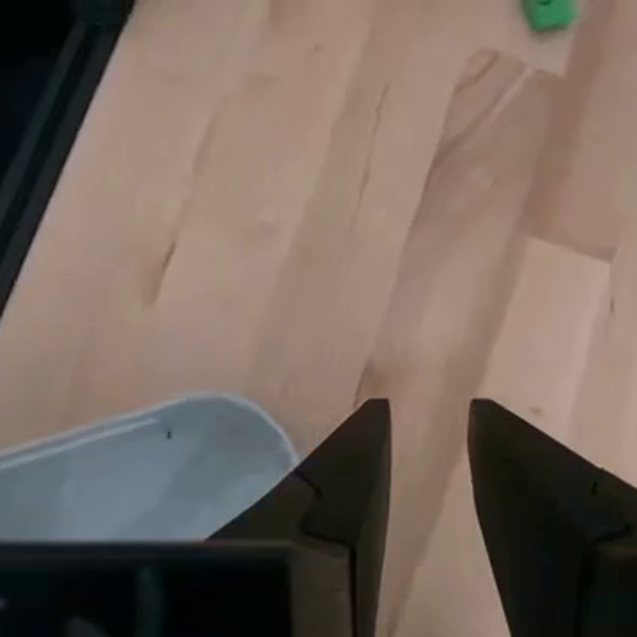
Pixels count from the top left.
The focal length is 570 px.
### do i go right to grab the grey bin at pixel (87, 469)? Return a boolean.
False

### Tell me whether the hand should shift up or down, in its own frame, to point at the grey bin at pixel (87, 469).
Down

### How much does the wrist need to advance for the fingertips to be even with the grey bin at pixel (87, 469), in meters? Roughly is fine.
0.10m

